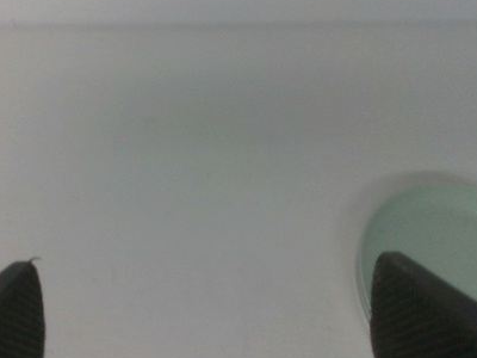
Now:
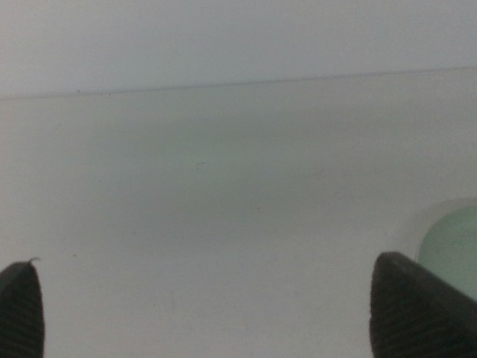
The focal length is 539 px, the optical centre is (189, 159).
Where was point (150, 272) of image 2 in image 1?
[87, 245]
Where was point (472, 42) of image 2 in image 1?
[438, 1]
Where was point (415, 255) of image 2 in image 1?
[356, 234]
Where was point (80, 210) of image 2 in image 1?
[13, 171]
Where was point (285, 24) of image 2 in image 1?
out of view
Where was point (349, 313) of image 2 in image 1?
[286, 293]
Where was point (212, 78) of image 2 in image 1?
[164, 22]
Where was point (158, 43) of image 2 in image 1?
out of view
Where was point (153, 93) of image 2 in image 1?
[98, 35]
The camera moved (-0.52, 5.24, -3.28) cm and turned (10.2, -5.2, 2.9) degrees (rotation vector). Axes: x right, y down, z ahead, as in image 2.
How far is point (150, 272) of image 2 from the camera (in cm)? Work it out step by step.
Same point in image 1: (87, 245)
Lens distortion: small
Without the rotation = (87, 245) rotated by (-10.2, 5.2, -2.9) degrees = (141, 350)
Disparity in y = 350 - 272 = 78 px
Pixels from centre = 350 - 159 = 191 px
Depth = (focal length * move down - pixels from centre * move ahead) / disparity = (539 * 5.24 - 191 * (-3.28)) / 78 = (2824.36 - (-626.48)) / 78 = 3450.84 / 78 = 44.2 cm
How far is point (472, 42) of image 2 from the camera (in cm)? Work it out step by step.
Same point in image 1: (438, 1)
Lens distortion: small
Without the rotation = (438, 1) rotated by (-10.2, 5.2, -2.9) degrees = (483, 83)
Disparity in y = 83 - 42 = 41 px
Pixels from centre = 83 - 159 = -76 px
Depth = (focal length * move down - pixels from centre * move ahead) / disparity = (539 * 5.24 - (-76) * (-3.28)) / 41 = (2824.36 - 249.28) / 41 = 2575.08 / 41 = 62.8 cm
